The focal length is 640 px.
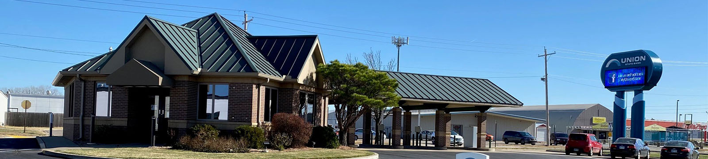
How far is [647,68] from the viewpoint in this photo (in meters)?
40.3

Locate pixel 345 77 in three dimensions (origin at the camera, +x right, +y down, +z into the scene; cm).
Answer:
(-37, -11, 2798)

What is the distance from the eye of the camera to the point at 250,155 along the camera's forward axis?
2075cm

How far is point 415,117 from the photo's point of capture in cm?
6831

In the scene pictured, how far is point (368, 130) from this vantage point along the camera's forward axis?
36.7 meters

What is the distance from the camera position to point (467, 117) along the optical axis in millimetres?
64812

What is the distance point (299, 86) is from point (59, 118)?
129 feet

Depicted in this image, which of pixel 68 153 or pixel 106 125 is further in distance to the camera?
pixel 106 125

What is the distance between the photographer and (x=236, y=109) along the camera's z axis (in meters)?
24.2

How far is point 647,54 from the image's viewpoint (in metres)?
40.4

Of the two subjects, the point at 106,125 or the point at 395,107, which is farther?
the point at 395,107

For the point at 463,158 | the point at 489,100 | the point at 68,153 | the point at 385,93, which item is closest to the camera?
the point at 463,158

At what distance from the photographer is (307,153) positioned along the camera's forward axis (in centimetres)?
2244

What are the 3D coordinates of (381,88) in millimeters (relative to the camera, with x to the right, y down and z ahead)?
(1226, 382, 28547)

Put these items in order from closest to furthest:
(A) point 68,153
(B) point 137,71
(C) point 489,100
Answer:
(A) point 68,153 → (B) point 137,71 → (C) point 489,100

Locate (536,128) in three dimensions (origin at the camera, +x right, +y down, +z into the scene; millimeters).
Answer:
(20332, 5446, 71750)

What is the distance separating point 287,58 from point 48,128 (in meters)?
35.2

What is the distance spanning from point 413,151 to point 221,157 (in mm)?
12697

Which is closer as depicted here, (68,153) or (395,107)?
(68,153)

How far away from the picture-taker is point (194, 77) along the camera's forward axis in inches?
957

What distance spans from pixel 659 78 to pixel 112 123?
32.4 meters

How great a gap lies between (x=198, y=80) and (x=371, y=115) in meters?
14.4

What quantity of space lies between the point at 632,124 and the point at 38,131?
38.6m
